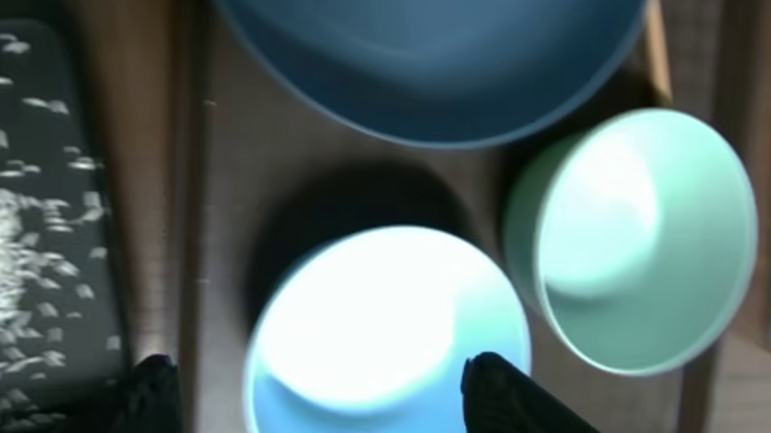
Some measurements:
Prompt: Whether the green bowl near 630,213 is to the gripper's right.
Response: yes

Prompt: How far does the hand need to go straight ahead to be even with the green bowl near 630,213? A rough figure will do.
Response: The green bowl near 630,213: 19cm.

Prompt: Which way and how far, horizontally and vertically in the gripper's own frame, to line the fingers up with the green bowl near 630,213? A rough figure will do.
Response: Move the gripper 16cm to the right and 7cm down.

